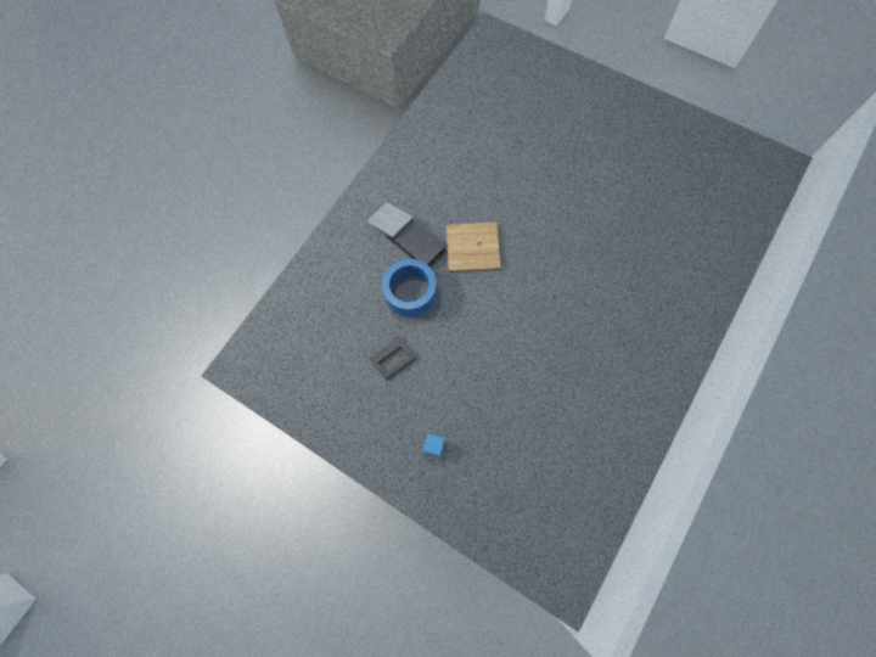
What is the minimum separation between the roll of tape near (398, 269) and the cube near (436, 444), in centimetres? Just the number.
23.1

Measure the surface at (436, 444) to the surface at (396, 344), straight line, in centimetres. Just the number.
20.6

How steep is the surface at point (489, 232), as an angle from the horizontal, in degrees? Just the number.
0

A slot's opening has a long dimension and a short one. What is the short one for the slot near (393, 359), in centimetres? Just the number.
2.6

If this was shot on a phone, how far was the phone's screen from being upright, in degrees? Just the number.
71

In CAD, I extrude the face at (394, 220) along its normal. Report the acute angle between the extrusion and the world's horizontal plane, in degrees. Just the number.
70

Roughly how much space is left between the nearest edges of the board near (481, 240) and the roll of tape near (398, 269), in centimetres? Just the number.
3.5

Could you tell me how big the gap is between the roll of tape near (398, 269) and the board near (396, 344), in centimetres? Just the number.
4.3

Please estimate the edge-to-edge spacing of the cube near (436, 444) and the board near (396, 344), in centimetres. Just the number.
13.1

